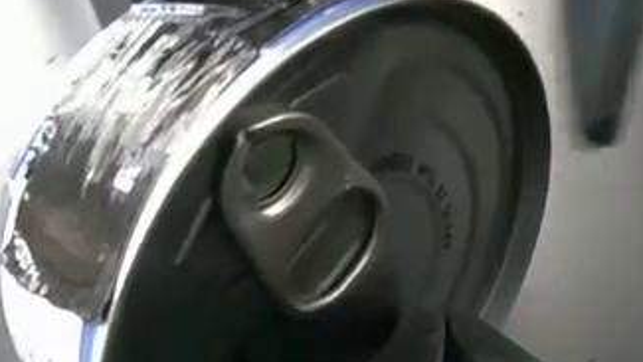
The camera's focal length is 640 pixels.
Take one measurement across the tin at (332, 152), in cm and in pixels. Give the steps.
Physical size ≈ 8.7 cm
Endpoints: (15, 341), (520, 41)
Size in the image = √((520 − 15)² + (341 − 41)²) = 587 px
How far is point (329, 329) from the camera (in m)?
0.100
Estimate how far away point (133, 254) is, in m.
0.072
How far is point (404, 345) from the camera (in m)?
0.090
